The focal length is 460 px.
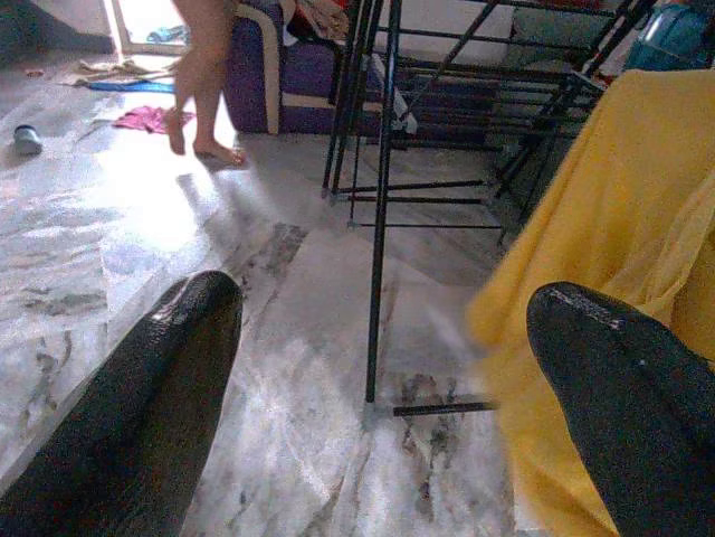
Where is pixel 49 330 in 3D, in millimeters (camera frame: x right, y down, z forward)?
(-625, 129, 910)

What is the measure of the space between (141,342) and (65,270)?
1171 mm

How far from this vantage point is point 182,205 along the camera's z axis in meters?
1.286

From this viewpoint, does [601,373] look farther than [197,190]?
No

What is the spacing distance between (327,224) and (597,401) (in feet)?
4.011

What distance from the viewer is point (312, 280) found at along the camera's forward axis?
1.103 meters

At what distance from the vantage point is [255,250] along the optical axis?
116.7cm

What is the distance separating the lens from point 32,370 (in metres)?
0.838

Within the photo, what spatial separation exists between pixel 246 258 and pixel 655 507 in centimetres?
112.3

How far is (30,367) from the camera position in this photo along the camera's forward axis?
0.843 metres

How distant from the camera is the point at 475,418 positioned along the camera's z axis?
860mm

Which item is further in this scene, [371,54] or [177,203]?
[177,203]

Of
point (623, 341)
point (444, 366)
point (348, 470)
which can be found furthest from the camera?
point (444, 366)

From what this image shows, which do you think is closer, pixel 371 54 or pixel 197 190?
pixel 371 54

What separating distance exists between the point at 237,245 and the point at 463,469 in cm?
75.3

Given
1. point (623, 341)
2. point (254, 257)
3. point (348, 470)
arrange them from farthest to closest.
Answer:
point (254, 257) > point (348, 470) > point (623, 341)

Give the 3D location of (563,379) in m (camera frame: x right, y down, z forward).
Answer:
(0.040, 0.022, 0.088)

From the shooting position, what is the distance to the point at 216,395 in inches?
3.39

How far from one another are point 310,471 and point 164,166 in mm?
1096

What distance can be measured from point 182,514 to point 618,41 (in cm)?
112.8

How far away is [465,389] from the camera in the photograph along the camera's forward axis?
910mm

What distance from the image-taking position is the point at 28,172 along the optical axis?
1.333m

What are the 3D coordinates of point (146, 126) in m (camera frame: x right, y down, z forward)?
(-0.766, -0.502, 1.625)
